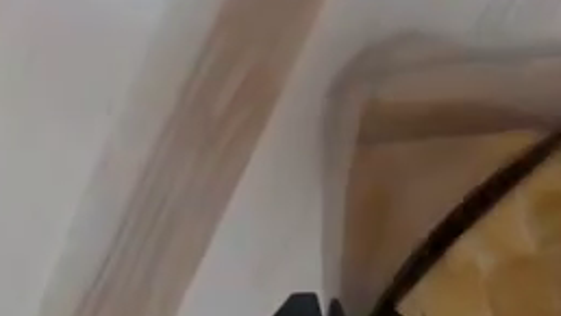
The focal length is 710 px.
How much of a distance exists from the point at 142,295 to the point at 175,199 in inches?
1.41

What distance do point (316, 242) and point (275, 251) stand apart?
14mm

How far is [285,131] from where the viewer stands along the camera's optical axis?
22.4cm

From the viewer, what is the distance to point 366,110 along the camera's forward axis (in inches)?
8.87

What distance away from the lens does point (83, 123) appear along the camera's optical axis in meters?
0.22

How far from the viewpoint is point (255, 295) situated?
0.24 metres

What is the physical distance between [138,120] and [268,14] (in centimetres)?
5.2

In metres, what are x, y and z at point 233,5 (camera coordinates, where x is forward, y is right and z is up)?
(0.213, -0.014, 0.045)

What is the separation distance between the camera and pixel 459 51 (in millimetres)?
221

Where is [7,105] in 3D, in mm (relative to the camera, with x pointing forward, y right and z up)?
(216, -84, 16)

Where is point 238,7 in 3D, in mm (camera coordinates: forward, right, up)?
(213, -13, 45)

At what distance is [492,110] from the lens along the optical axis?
0.23 metres

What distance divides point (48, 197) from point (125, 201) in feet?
0.08

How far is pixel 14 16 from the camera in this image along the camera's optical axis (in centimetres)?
21.0

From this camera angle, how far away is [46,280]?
0.758 feet

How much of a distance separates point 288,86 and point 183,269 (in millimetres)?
70

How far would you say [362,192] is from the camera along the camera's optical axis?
0.23 meters
